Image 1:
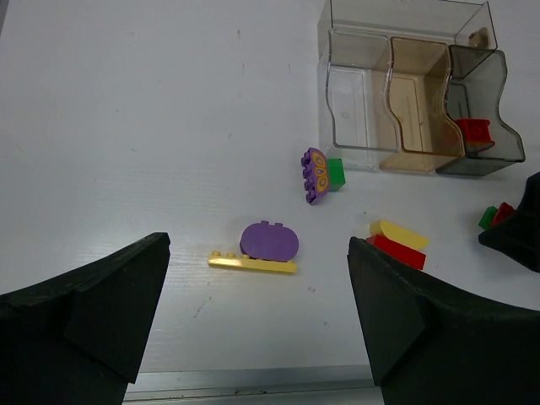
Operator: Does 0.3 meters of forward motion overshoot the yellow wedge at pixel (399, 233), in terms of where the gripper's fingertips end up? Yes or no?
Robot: Yes
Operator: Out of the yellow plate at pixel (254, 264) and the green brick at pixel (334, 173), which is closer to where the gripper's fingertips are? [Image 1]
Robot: The yellow plate
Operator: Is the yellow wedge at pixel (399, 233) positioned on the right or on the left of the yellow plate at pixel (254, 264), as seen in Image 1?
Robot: Right
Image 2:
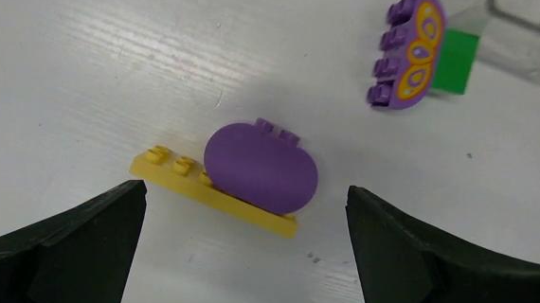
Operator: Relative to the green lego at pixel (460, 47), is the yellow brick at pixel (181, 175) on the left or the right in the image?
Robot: Left
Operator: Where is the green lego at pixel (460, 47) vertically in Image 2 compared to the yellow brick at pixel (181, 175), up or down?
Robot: Up
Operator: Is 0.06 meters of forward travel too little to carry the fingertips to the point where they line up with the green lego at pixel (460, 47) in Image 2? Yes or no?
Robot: Yes
